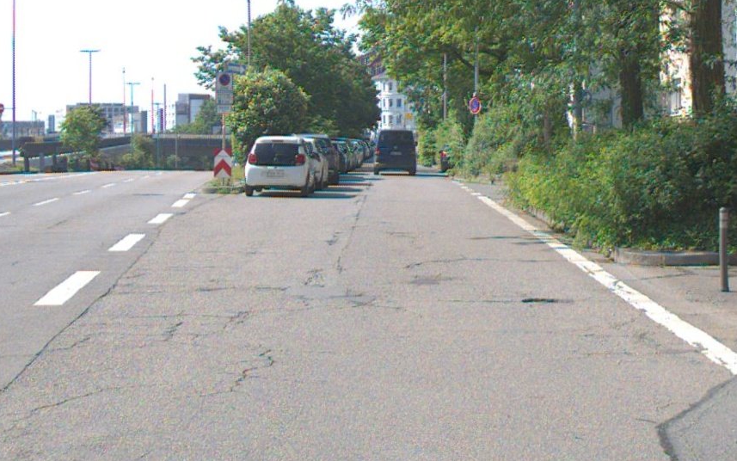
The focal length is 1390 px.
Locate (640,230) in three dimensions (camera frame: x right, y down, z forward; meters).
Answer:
(3.48, 0.01, 17.73)

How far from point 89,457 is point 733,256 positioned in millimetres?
11651

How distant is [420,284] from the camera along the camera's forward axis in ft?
46.9

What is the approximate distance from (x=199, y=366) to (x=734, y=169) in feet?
34.6

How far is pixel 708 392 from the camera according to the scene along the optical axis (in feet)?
27.4

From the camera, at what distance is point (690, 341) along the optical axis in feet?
33.9

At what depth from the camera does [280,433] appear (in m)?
7.12

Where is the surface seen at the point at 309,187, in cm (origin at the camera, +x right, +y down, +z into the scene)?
(-151, -104, 3575)

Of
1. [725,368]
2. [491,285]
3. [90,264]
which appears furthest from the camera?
[90,264]

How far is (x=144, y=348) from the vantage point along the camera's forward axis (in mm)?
9850

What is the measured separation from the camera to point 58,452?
6710mm

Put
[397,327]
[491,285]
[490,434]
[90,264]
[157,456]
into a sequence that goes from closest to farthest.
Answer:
1. [157,456]
2. [490,434]
3. [397,327]
4. [491,285]
5. [90,264]

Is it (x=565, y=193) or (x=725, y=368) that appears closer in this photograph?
(x=725, y=368)

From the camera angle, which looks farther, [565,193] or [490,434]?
[565,193]

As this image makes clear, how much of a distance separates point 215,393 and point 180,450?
4.47 ft

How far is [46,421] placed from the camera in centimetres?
734

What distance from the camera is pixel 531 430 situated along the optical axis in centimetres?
718

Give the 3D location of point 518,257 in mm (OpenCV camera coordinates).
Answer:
(1874, 322, 17348)

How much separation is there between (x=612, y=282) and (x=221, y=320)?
15.6 ft

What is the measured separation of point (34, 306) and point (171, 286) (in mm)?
2005

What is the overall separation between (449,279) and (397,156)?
45654mm

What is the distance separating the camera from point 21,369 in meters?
9.02
